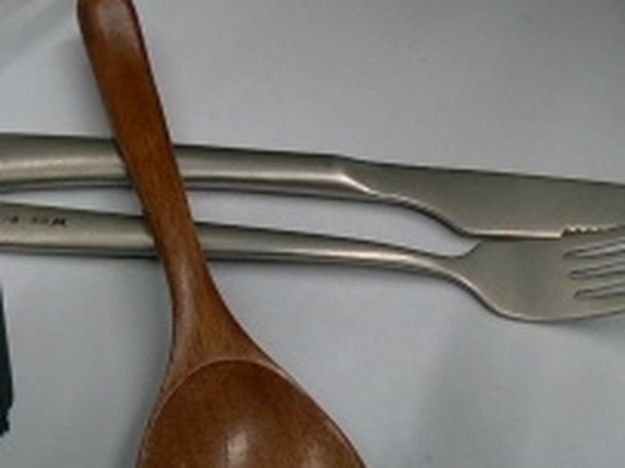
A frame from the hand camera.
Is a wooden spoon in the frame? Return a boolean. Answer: true
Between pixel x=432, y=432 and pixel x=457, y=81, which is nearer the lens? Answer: Pixel x=432, y=432, I think.
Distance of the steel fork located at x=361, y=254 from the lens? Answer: It's about 15.7 cm away.
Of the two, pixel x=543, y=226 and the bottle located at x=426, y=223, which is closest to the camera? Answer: I don't see any bottle in this image.
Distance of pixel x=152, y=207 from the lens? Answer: The camera is 14.6 cm from pixel x=152, y=207.
